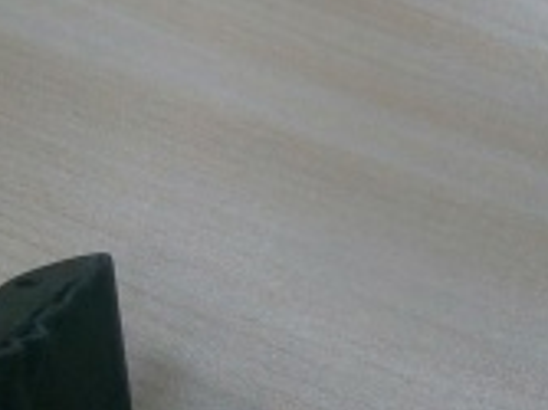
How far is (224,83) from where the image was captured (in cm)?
13.2

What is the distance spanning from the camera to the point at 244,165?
0.123 meters

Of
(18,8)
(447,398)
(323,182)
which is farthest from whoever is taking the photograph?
(18,8)

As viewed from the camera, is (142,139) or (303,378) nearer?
(303,378)

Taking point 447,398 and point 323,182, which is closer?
point 447,398

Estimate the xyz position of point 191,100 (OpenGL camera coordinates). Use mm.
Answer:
(-14, 19, -131)

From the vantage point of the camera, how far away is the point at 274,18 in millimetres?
138

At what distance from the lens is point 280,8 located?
0.139 metres

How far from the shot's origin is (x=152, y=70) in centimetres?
13.6

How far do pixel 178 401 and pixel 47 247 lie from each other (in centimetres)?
3.4

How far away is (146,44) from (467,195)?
6.7cm

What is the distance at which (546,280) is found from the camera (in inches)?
4.14

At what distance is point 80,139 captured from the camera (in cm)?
13.1

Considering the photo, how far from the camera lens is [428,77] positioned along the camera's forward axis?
12.7cm

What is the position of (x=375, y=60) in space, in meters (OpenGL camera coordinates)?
(0.019, 0.026, -0.130)

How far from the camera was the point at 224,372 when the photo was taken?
106 mm

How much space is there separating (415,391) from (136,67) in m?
0.078

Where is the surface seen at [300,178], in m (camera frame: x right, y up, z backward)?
(0.005, 0.004, -0.121)

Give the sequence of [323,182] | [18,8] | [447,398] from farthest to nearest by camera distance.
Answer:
[18,8] → [323,182] → [447,398]

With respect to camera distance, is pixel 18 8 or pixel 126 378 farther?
pixel 18 8

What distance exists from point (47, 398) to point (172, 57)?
0.079 meters

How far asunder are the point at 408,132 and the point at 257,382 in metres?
0.049

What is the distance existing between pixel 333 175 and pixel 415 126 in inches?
0.67
